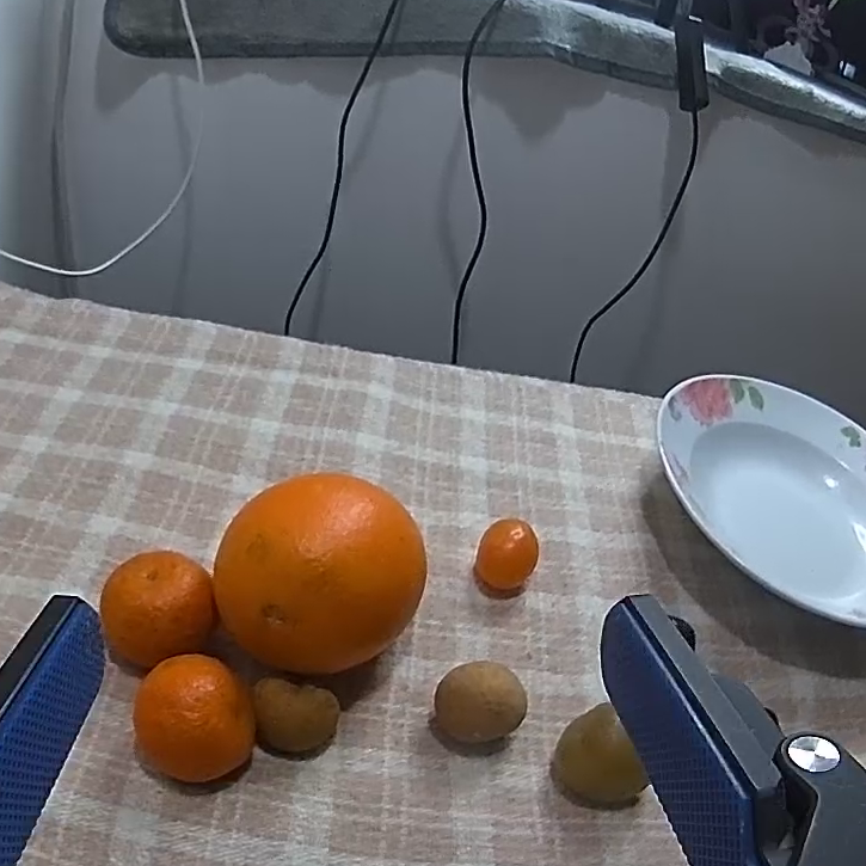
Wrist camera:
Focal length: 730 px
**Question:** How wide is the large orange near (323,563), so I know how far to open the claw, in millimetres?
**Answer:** about 64 millimetres

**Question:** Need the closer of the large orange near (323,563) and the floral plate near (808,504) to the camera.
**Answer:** the large orange

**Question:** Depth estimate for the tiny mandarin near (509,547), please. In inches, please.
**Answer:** about 10.5 inches

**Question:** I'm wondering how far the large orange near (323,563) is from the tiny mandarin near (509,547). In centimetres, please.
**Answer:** about 9.4 centimetres

